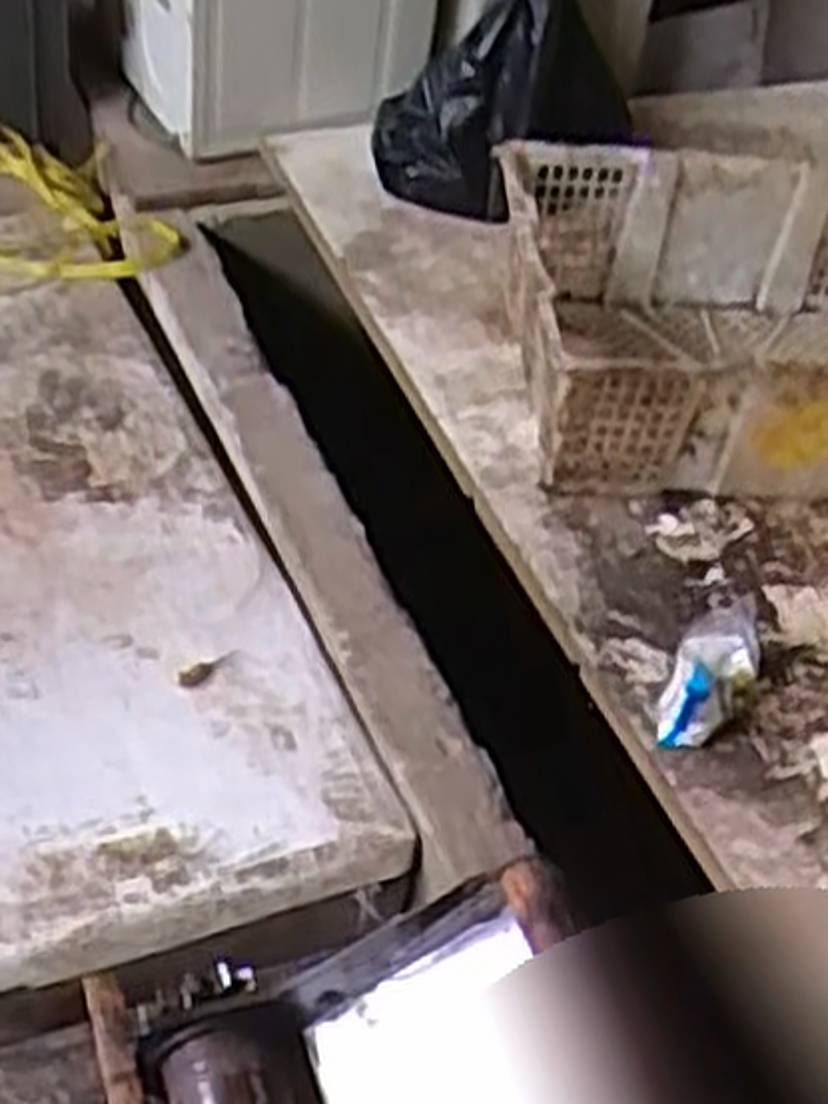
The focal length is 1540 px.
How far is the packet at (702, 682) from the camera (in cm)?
117.8
